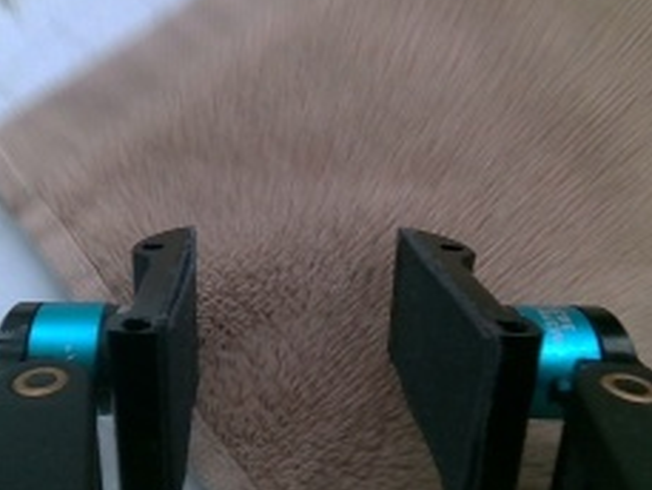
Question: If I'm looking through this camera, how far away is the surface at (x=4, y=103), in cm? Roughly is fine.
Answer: 13

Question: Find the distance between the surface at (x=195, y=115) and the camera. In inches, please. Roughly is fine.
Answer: 5

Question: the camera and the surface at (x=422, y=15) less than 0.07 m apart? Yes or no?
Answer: no

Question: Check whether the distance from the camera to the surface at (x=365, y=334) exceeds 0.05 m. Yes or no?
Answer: yes

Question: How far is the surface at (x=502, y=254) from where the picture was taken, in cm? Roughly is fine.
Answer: 11

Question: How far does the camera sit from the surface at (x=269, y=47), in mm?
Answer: 138

